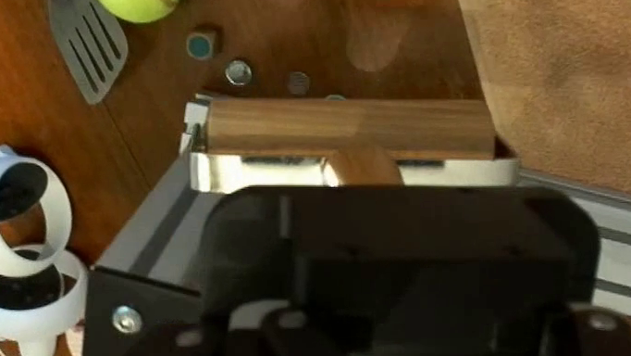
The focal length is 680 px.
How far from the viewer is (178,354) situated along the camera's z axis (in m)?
0.110

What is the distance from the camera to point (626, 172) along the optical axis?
0.513 metres

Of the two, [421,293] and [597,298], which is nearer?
[421,293]

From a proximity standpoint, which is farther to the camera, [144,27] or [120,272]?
[144,27]

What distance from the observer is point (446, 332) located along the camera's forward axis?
134mm

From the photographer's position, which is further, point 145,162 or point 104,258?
point 145,162

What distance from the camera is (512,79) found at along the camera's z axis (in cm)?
49.4

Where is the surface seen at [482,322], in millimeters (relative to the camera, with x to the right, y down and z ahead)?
(33, 28, 134)

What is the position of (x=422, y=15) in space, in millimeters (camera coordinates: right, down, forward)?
(74, -113, 486)

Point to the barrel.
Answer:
[350,126]

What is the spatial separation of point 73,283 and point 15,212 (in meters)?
0.080

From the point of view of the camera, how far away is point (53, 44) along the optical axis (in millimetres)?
519

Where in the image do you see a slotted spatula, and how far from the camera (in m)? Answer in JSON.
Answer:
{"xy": [87, 36], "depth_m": 0.494}

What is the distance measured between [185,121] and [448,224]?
415mm

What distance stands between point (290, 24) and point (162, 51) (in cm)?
10.1

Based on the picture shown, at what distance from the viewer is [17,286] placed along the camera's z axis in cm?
55.3

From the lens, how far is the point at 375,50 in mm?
499

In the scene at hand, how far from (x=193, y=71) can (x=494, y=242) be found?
0.413 m

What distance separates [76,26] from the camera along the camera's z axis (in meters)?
0.497
